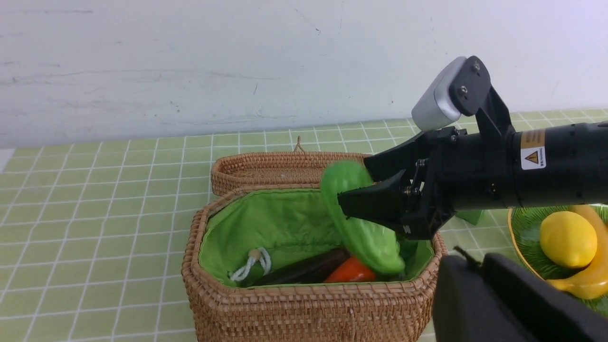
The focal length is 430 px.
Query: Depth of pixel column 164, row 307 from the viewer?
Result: 51.3 cm, roughly.
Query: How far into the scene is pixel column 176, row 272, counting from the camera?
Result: I'd estimate 55.2 cm.
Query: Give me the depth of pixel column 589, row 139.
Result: The depth is 26.0 cm.
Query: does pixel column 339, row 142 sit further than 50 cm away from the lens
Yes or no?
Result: yes
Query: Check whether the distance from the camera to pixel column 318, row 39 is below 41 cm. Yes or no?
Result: no
